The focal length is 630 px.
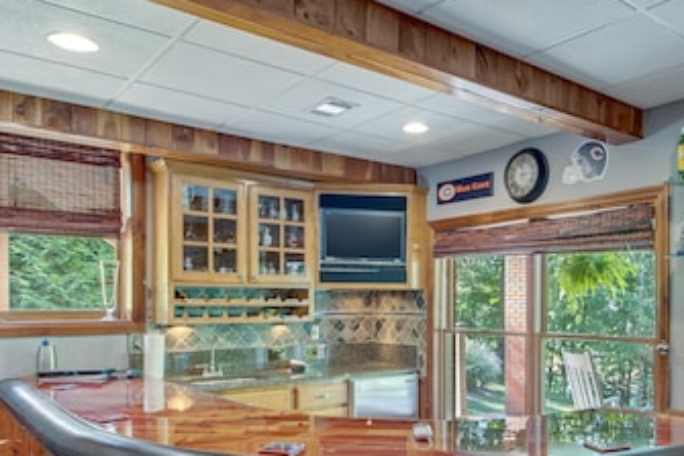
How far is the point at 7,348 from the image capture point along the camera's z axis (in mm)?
3979

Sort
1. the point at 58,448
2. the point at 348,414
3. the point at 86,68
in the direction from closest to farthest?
1. the point at 58,448
2. the point at 86,68
3. the point at 348,414

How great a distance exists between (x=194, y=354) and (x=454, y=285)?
1960 millimetres

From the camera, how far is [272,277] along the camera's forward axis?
4770 millimetres

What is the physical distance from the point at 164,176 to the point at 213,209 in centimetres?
37

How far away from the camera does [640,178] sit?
333 centimetres

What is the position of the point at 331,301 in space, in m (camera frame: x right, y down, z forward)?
(-0.07, 0.61, 5.29)

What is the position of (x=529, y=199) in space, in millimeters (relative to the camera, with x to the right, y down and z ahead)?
(1227, -189, 4031)

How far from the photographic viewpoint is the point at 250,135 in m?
4.42

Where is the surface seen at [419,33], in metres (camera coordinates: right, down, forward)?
(0.31, -0.74, 2.52)

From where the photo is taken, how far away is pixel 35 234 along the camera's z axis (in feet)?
13.8

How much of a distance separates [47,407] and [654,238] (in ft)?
9.73

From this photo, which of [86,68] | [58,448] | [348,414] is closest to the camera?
[58,448]

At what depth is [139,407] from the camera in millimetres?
2703

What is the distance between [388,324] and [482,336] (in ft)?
3.15

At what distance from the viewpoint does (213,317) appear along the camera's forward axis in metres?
4.53

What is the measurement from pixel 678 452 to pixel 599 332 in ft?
7.00

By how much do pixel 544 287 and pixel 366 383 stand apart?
157 centimetres

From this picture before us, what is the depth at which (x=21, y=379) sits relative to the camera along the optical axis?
12.8ft

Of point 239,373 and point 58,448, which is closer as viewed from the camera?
point 58,448

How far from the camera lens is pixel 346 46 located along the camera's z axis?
2381 mm

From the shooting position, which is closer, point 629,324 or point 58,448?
point 58,448

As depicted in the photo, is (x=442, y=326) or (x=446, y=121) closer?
(x=446, y=121)
